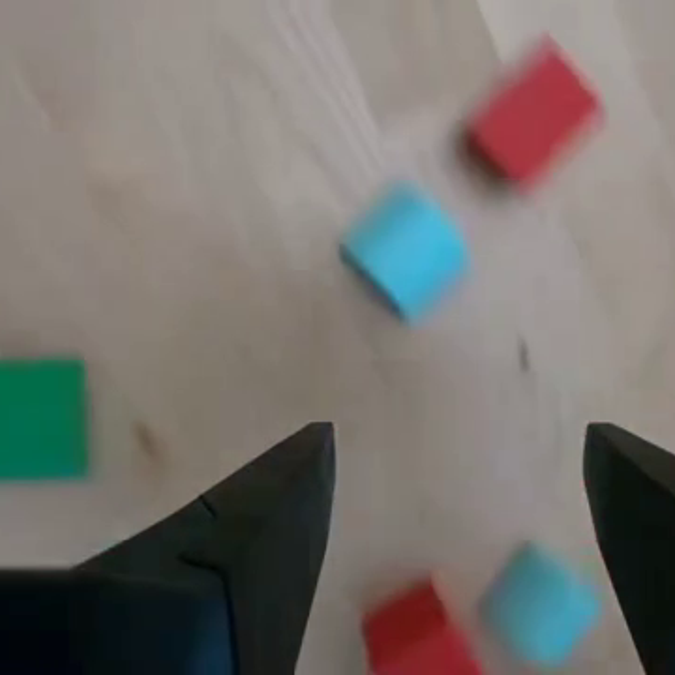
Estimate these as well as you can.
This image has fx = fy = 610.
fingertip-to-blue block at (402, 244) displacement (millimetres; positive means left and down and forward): (10, -17, 92)
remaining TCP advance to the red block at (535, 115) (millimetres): 106
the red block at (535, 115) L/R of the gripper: right
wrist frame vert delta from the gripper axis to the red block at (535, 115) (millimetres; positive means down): -55
